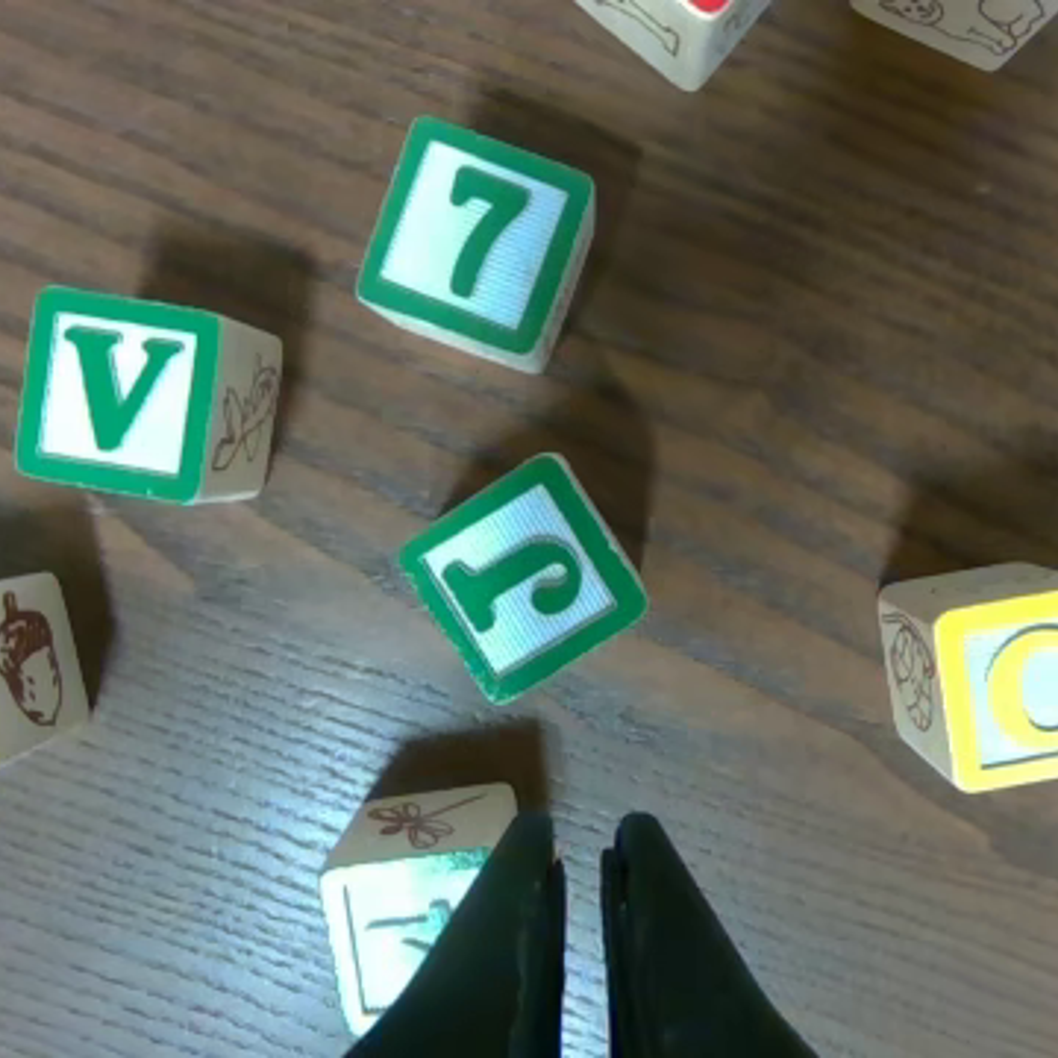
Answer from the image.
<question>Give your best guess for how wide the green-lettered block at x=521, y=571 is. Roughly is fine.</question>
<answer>3 centimeters</answer>
